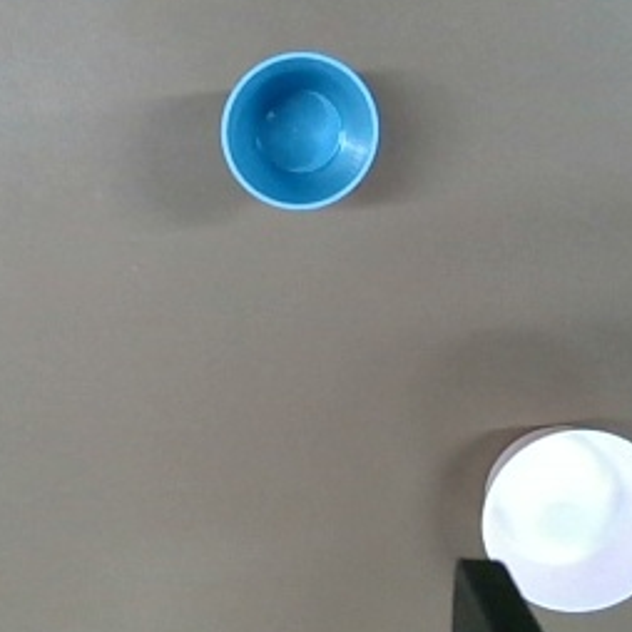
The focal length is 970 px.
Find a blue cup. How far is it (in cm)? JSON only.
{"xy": [302, 130], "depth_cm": 61.1}
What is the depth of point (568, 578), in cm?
64.3
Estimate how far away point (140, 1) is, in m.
0.608
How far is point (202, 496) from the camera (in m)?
0.650
